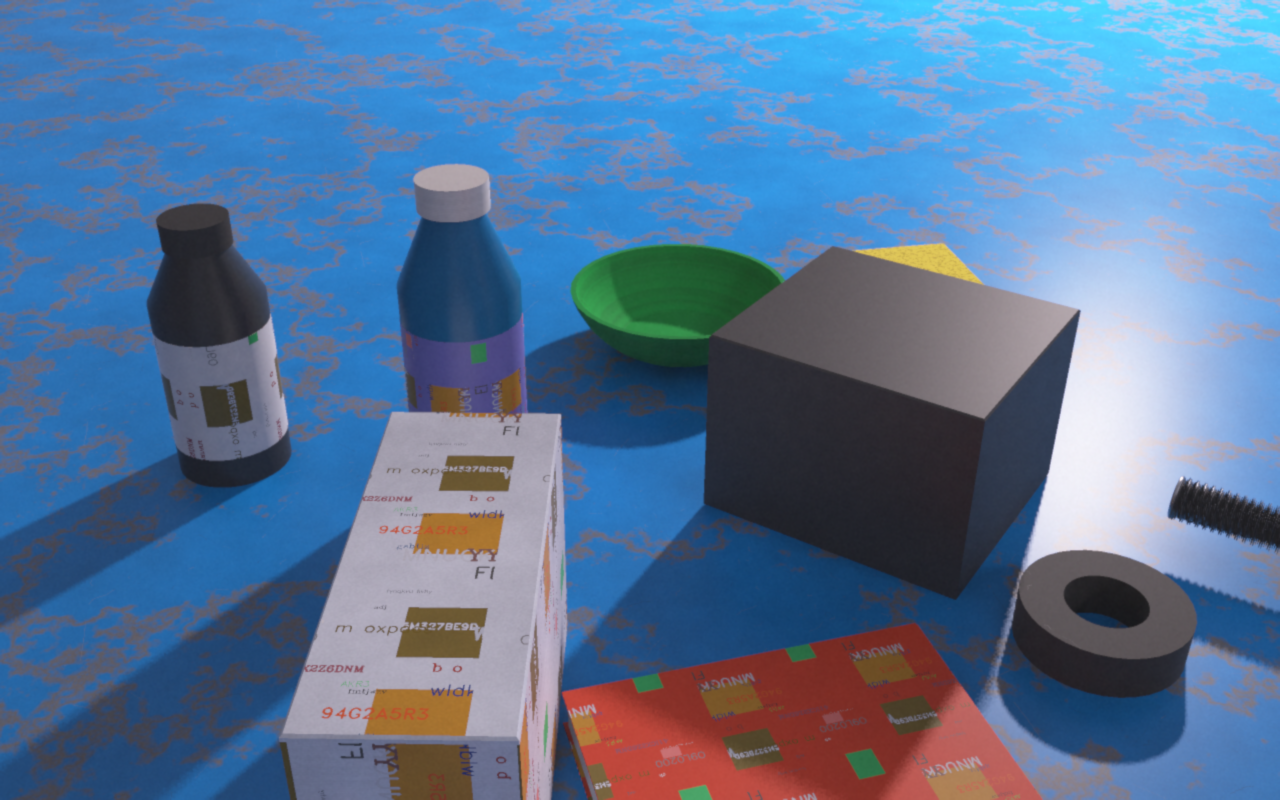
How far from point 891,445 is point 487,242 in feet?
0.594

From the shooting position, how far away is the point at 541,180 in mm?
937

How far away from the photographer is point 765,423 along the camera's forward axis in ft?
1.803

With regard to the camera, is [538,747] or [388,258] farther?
[388,258]

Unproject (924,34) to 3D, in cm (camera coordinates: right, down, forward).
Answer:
(27.9, -35.8, 127.9)

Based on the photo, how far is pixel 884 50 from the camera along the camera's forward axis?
123.0 cm

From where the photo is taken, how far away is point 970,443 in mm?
496

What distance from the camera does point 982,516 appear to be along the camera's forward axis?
20.80 inches

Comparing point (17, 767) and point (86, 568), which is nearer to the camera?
point (17, 767)

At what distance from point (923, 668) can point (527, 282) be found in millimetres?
397

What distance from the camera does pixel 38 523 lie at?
0.576 m

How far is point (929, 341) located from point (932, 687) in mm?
149

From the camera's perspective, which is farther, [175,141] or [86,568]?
[175,141]

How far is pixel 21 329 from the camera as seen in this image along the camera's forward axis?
735mm

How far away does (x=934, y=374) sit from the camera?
518 mm

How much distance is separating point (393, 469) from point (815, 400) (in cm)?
18.1

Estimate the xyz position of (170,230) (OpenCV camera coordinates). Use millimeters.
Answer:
(-197, -71, 548)
